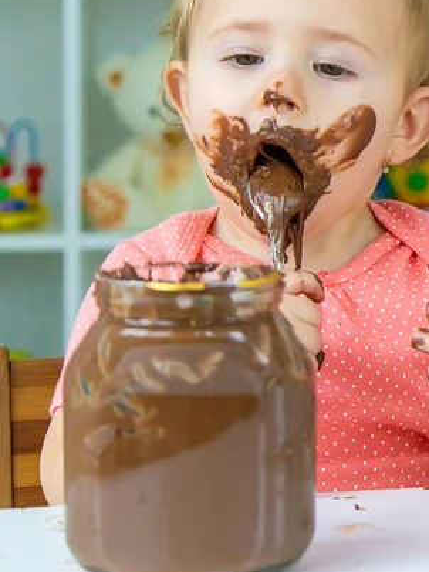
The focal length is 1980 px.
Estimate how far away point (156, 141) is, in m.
2.103
